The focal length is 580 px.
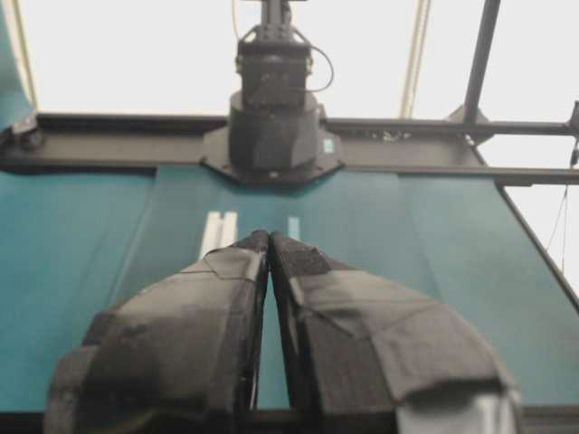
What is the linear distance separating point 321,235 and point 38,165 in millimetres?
461

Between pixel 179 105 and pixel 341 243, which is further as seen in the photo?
pixel 179 105

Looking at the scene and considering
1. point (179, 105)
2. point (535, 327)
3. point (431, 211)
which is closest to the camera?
point (535, 327)

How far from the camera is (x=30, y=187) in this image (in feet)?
2.706

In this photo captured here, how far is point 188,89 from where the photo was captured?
54.17 inches

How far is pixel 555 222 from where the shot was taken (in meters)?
0.765

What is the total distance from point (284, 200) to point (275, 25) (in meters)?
0.231

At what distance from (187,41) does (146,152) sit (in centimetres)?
48.1

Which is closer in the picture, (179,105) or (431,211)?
(431,211)

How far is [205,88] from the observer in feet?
4.501

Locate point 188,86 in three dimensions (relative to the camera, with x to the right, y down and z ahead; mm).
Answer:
(-215, -303, 1370)

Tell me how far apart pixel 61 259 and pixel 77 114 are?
442mm

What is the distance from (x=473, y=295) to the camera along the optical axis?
622 mm

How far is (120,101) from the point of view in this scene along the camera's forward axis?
139.9 centimetres

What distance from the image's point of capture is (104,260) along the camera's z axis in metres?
0.669

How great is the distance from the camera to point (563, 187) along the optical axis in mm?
854

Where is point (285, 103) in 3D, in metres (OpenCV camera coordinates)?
(0.009, -0.152, 0.794)

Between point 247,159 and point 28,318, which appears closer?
point 28,318

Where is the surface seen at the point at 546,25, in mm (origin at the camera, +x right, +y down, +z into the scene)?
(591, -415, 1263)

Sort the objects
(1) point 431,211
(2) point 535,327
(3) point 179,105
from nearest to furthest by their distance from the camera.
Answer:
(2) point 535,327, (1) point 431,211, (3) point 179,105

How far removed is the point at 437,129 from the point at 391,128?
8.2cm

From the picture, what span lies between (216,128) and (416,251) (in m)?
0.480

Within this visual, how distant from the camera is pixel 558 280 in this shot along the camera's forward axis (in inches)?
25.44
